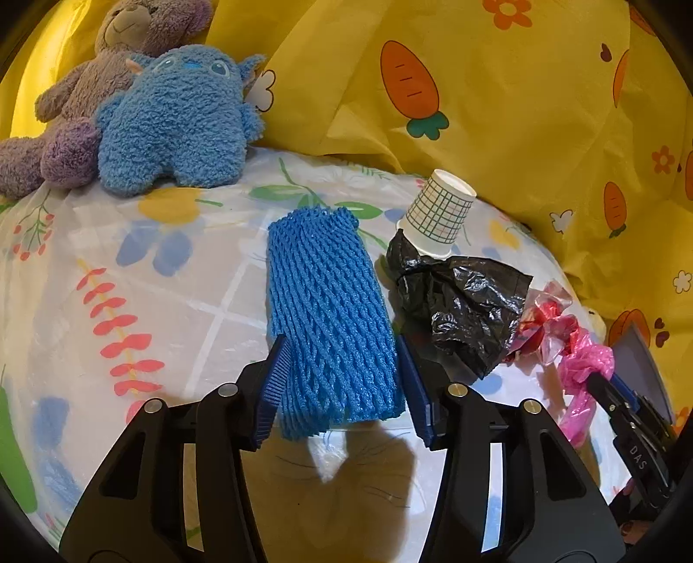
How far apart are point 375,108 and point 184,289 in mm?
339

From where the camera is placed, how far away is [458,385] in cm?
7.7

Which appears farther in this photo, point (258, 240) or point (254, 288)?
point (258, 240)

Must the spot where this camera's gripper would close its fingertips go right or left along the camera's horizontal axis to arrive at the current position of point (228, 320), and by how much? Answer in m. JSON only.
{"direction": "left", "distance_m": 0.069}

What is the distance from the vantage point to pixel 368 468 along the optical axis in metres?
0.111

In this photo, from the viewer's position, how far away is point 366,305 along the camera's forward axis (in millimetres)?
133

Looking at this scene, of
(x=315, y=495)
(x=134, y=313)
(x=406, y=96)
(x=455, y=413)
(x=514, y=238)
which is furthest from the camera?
(x=514, y=238)

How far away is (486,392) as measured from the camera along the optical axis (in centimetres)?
16.5

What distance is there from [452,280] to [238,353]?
0.138m

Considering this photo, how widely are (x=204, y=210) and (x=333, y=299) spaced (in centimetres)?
15.4

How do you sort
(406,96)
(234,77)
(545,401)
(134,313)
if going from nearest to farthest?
(134,313)
(545,401)
(234,77)
(406,96)

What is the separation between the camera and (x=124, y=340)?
11.1cm

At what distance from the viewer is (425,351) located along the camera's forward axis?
0.582 ft

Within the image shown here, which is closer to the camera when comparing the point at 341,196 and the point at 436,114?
the point at 341,196

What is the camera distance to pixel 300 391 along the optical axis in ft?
0.350

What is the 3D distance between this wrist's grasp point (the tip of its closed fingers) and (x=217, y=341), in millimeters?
73

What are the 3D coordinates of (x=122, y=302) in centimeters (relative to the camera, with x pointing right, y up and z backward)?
(-14.2, -1.7, -12.5)

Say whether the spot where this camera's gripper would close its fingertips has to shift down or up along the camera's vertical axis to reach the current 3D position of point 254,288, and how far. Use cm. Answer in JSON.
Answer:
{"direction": "up", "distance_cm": 2.7}

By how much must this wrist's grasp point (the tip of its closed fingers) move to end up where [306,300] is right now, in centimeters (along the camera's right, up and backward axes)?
(-1.9, 2.2, -0.8)

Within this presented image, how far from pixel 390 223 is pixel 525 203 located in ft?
0.928

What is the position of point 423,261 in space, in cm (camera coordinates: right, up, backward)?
(6.0, 1.1, -19.0)

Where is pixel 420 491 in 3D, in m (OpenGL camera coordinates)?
(0.043, -0.119, -0.104)

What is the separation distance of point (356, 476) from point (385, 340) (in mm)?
74

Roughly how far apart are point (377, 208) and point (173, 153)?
232mm

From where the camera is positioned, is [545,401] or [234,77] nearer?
[545,401]

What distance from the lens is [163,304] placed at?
13.8 cm

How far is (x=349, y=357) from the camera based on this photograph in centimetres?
11.3
